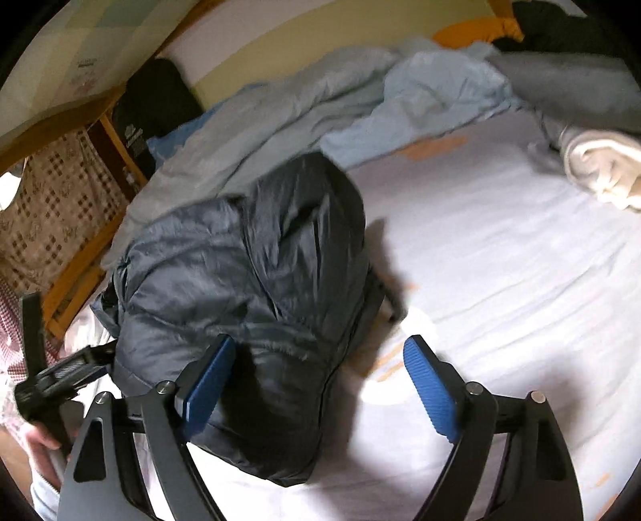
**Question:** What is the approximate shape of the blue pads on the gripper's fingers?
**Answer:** Elongated and roughly rectangular.

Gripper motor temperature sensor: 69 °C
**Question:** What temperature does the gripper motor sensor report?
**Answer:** 69 °C

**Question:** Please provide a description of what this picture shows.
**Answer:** A dark, puffy, shiny garment lies bundled on a bed with a pale sheet and rumpled grey and light blue bedding, while two black gripper fingers with blue pads extend into view from below.

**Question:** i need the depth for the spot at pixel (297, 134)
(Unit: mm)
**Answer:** 559 millimetres

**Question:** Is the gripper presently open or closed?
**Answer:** It is open.

